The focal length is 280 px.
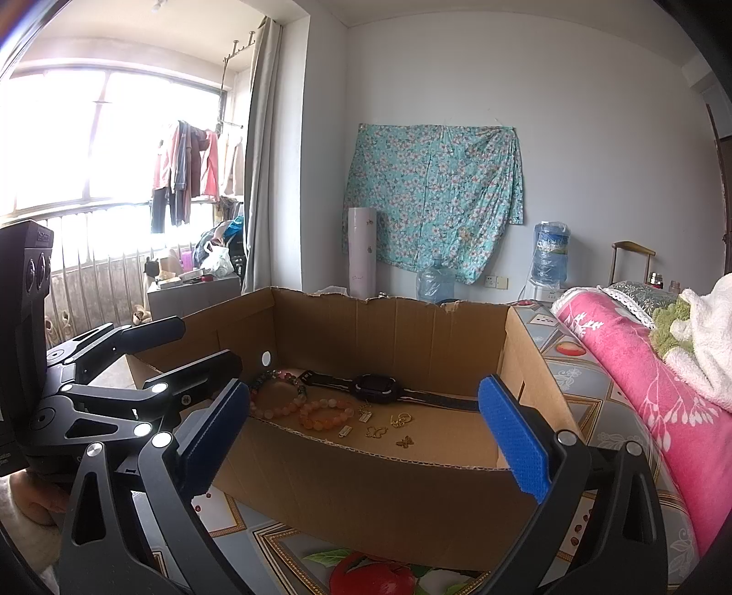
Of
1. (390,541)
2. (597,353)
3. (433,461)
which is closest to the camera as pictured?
(390,541)

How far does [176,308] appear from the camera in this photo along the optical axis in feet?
4.12

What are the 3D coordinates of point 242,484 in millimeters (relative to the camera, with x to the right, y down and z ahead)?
(-79, 117, 145)

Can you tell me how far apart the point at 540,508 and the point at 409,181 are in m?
2.20

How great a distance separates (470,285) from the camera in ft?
6.62

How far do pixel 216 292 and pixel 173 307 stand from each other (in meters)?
0.26

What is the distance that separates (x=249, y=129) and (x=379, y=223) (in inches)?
48.48

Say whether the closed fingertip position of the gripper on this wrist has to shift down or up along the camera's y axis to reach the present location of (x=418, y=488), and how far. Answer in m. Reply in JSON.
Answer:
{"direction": "down", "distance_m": 0.037}

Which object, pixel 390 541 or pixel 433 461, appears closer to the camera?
pixel 390 541

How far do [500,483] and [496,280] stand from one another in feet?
6.84

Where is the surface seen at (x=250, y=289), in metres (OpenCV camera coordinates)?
(-0.788, -0.117, 1.857)

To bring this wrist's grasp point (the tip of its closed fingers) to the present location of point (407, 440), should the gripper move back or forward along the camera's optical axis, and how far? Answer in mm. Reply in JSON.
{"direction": "forward", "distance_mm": 106}

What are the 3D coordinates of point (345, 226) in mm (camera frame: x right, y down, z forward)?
(-150, -658, 2266)

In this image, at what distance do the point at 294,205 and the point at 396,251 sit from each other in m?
0.87

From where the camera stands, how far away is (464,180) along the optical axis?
1.81m

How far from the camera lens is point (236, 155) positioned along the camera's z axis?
2.14 m

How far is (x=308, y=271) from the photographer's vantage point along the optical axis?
1.90 m

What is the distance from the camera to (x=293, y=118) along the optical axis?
155.4 centimetres

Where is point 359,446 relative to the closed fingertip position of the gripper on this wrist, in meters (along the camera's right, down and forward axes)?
(-0.004, 0.089, 0.102)

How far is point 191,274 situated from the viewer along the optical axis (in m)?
1.38

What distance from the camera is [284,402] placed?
0.29 metres

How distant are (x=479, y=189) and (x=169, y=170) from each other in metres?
2.34

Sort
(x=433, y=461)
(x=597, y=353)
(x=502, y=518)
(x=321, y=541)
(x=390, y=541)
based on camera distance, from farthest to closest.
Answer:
(x=597, y=353), (x=433, y=461), (x=321, y=541), (x=390, y=541), (x=502, y=518)

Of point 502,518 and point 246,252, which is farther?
point 246,252

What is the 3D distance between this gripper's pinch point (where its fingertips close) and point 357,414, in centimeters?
16.4

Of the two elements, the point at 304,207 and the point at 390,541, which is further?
the point at 304,207

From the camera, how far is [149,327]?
0.527 ft
